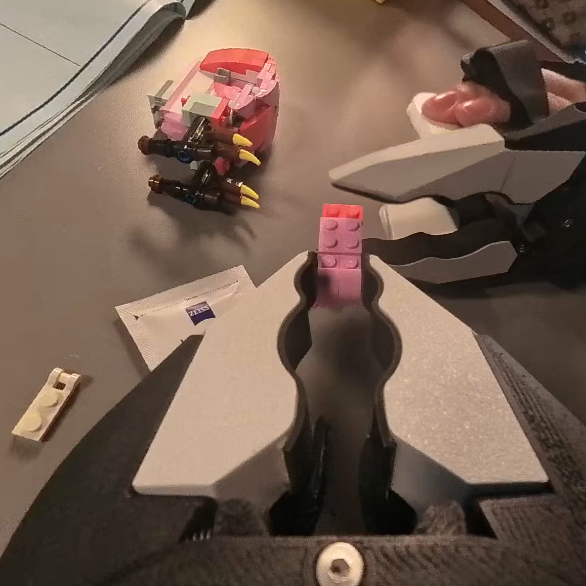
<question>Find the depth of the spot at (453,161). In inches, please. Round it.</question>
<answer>About 6 inches</answer>
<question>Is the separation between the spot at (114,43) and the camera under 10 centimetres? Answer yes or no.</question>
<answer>No</answer>
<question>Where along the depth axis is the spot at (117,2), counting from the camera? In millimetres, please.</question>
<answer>About 229 millimetres</answer>
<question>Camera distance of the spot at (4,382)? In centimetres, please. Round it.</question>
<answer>About 14 centimetres</answer>
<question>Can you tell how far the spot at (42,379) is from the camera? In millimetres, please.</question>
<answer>About 146 millimetres</answer>
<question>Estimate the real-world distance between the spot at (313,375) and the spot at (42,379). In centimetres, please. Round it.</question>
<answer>About 10 centimetres</answer>
